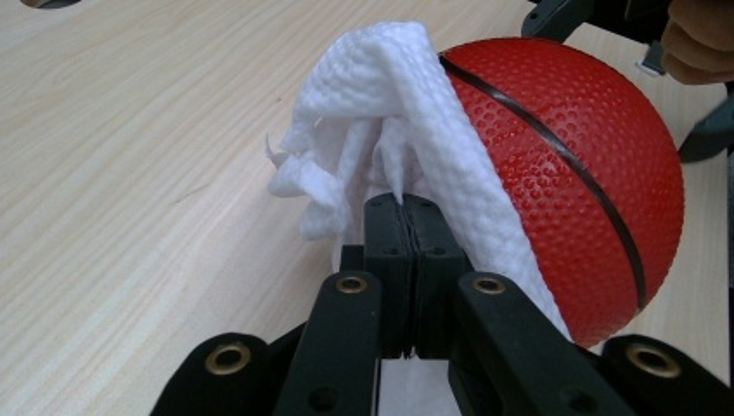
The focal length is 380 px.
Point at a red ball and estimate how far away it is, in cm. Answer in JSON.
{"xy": [573, 134], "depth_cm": 9.8}
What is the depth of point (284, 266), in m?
0.199
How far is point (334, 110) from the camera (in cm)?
11.5
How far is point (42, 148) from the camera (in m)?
0.222
